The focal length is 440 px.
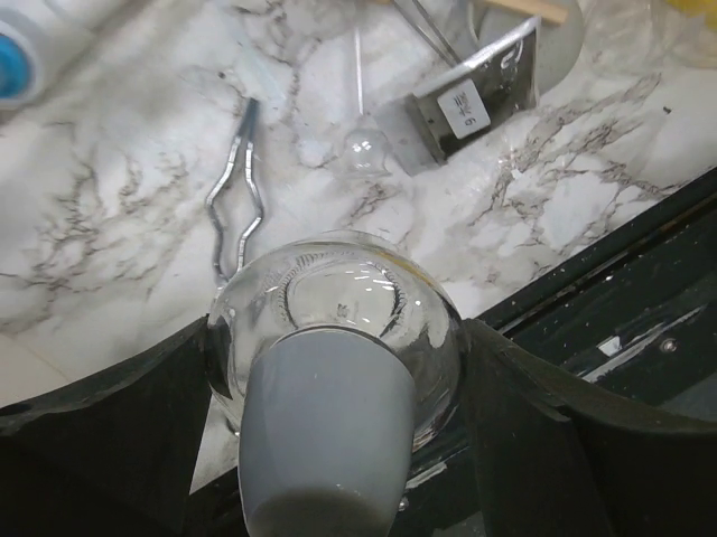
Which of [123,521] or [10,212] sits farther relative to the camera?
[10,212]

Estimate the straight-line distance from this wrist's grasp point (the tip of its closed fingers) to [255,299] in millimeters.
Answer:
33

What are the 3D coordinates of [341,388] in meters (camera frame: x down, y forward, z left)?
(0.027, 0.103, 0.005)

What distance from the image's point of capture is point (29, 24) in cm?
20.4

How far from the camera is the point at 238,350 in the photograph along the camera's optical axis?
129 millimetres

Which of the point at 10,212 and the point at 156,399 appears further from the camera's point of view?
the point at 10,212

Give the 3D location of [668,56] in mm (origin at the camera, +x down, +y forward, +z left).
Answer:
(-134, 268, -190)

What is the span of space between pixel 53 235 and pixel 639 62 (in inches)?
15.05

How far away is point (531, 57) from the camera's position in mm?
226

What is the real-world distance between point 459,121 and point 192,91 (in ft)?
0.513

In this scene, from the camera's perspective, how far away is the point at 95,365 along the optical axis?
0.994 ft

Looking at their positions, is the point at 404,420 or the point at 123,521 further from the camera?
the point at 404,420

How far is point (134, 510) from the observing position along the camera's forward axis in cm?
9.0

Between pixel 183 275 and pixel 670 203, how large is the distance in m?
0.333

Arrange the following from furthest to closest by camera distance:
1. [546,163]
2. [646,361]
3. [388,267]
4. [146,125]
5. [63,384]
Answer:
[646,361]
[63,384]
[546,163]
[146,125]
[388,267]

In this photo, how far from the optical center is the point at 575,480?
7.1cm

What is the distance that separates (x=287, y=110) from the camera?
26.3 cm

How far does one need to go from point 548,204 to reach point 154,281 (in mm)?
267

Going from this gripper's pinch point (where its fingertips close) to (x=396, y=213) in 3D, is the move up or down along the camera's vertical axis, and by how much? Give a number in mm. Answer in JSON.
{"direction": "up", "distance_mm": 58}

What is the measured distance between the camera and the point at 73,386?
8.9 cm

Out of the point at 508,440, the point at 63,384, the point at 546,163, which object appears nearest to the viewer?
the point at 508,440

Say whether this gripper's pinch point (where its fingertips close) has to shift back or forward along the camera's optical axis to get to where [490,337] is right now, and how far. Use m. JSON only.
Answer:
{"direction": "back", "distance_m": 0.029}

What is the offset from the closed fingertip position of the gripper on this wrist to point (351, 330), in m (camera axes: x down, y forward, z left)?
(-0.004, -0.031, -0.004)

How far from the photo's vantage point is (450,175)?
11.06 inches

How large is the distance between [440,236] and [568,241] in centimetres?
9.0

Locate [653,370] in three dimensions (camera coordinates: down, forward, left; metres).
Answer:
(0.074, 0.332, -0.224)

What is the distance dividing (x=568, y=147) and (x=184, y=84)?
0.240 meters
